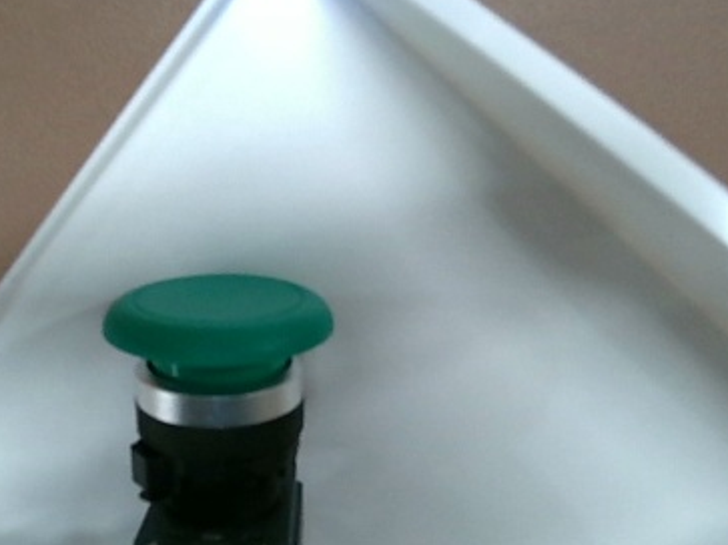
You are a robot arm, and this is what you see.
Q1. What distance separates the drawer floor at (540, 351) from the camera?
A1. about 18.9 cm

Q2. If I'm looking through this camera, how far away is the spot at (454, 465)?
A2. about 19.4 cm

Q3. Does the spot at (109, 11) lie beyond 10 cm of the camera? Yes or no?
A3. yes

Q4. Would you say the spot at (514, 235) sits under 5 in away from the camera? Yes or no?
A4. no

